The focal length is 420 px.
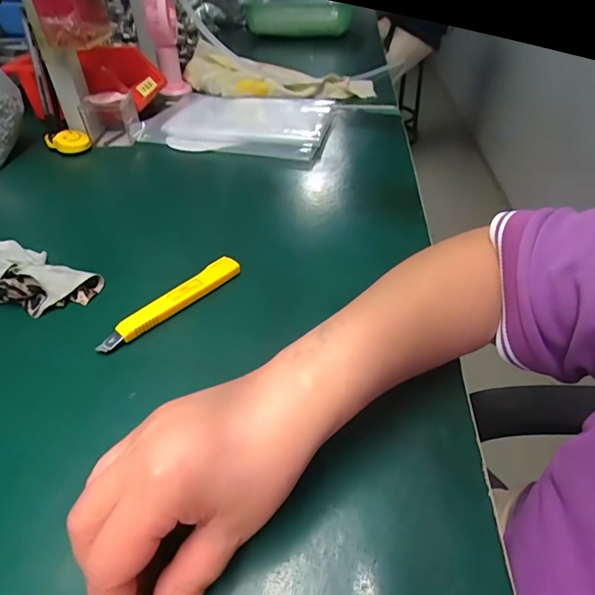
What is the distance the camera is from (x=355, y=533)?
22.1cm

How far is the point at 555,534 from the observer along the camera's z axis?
221 millimetres

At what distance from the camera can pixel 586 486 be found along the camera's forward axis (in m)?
0.21

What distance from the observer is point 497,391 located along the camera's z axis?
435 millimetres

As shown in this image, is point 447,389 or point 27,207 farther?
point 27,207

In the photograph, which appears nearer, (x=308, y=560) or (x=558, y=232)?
(x=308, y=560)

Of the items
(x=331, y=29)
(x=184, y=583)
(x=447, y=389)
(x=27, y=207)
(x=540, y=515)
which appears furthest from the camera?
(x=331, y=29)

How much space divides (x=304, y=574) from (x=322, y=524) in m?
0.03

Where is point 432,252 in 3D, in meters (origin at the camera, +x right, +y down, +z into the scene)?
(0.097, -0.032, 0.303)

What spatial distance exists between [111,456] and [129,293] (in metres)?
0.56

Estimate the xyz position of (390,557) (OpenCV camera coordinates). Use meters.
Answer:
(0.047, 0.131, 0.213)

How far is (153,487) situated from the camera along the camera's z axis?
0.559ft

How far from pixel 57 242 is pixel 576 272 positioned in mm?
676

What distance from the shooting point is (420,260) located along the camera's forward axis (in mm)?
295

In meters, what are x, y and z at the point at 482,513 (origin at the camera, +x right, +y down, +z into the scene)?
(0.100, 0.117, 0.227)

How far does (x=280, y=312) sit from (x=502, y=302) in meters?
0.51

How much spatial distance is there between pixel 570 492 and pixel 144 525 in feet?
0.69

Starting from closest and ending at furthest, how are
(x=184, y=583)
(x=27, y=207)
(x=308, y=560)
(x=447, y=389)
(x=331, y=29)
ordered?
(x=184, y=583)
(x=308, y=560)
(x=447, y=389)
(x=27, y=207)
(x=331, y=29)

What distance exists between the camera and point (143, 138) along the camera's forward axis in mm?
588

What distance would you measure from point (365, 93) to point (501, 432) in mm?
578

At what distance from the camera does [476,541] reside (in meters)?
0.22

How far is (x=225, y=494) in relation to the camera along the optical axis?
17.8cm
